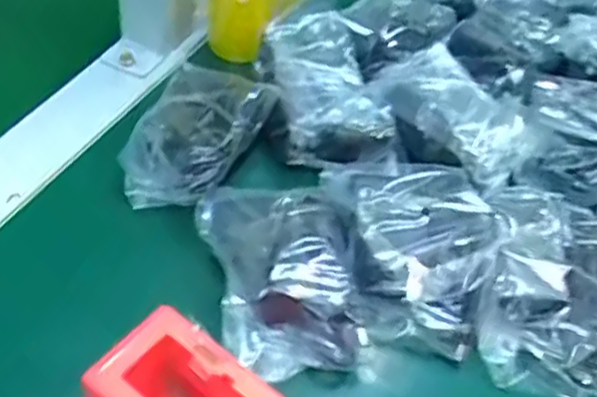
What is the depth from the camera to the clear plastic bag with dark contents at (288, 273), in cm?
37.2
